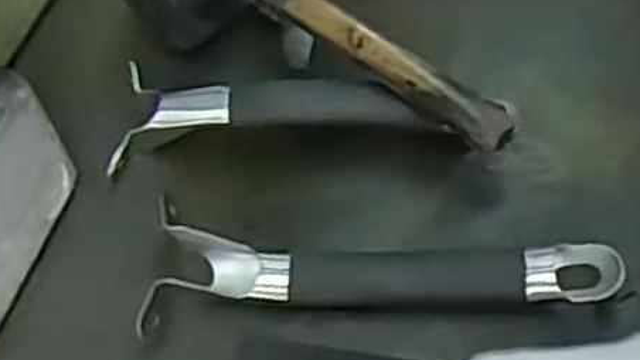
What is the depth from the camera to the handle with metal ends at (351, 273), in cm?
44.2
